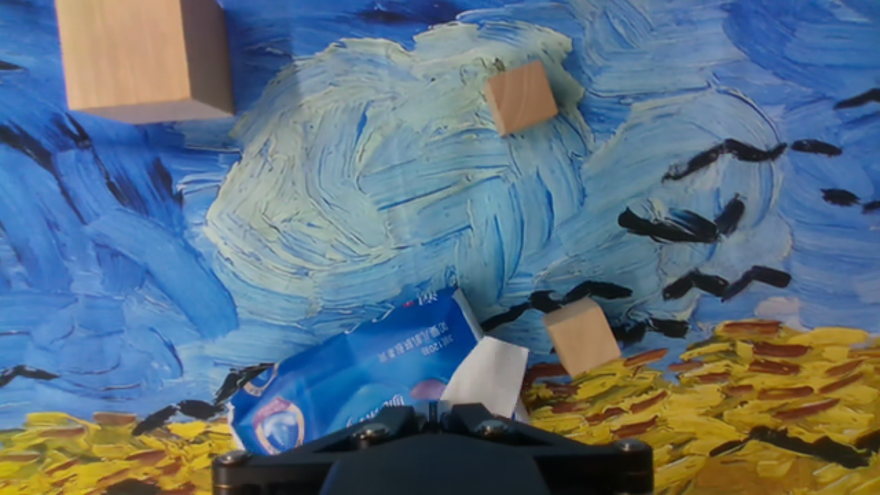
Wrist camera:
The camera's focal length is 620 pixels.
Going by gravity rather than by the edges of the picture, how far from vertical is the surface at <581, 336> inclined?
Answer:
80 deg
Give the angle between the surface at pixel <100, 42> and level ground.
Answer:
1 deg
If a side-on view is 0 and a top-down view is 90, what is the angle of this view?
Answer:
85 deg
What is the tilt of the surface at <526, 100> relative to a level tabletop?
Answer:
4 deg
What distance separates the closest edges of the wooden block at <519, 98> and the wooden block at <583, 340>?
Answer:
97 mm
